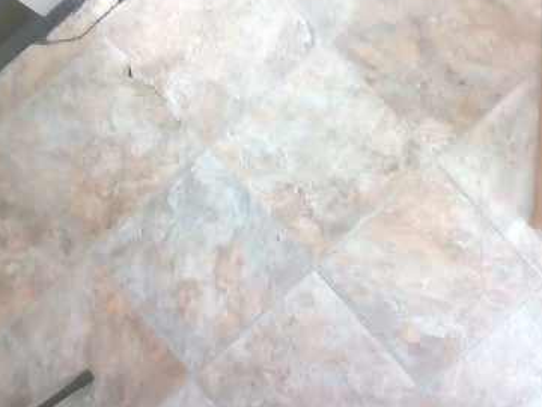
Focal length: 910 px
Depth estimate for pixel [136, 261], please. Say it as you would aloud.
One hundred fourteen centimetres.
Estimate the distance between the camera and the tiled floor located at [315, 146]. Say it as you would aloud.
One hundred thirteen centimetres.
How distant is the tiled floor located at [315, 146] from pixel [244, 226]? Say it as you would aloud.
Thirteen centimetres.
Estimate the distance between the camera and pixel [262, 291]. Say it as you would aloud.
One hundred thirteen centimetres.
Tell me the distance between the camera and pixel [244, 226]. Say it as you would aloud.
One hundred thirteen centimetres.
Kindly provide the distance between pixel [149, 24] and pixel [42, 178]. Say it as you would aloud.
Twenty-three centimetres.
